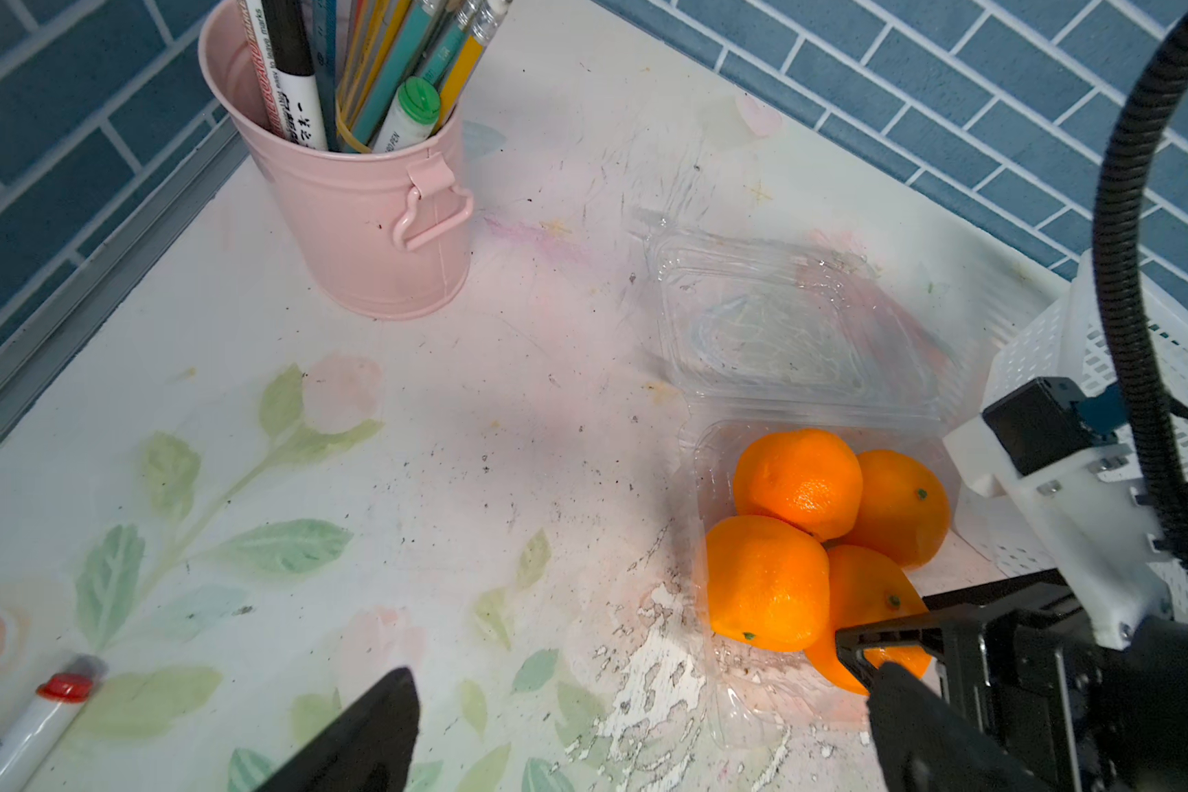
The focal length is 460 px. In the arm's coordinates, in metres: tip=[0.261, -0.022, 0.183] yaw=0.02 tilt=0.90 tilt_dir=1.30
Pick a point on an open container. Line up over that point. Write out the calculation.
Open container: pixel (785, 325)
Where the gripper would land: (534, 629)
Error right in the image ≈ 0.187 m
Error up in the image ≈ 0.211 m
Image right, in the arm's axes = (cos(yaw), sin(yaw)) = (cos(0.02), sin(0.02)) = (1.000, 0.020)
Image up, in the arm's axes = (-sin(yaw), cos(yaw)) = (-0.020, 1.000)
Move = error right · image right + error up · image up = 0.187 · (1.000, 0.020) + 0.211 · (-0.020, 1.000) = (0.183, 0.215) m
New position = tip + move = (0.261, -0.022) + (0.183, 0.215) = (0.444, 0.193) m
Distance to move = √(0.183² + 0.215²) = 0.282 m
Already lined up (within 0.02 m)? 0.282 ≥ 0.02, so no
